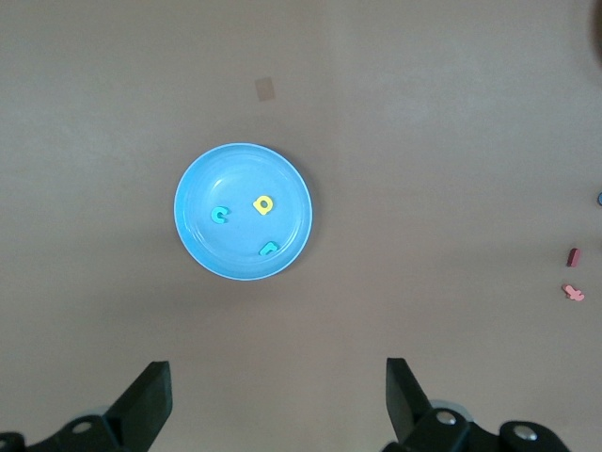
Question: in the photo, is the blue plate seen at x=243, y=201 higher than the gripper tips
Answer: yes

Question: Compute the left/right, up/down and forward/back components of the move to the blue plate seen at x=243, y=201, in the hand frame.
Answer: 3.1 inches left; 2.8 inches up; 14.9 inches forward

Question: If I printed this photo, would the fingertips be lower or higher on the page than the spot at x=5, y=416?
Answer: higher

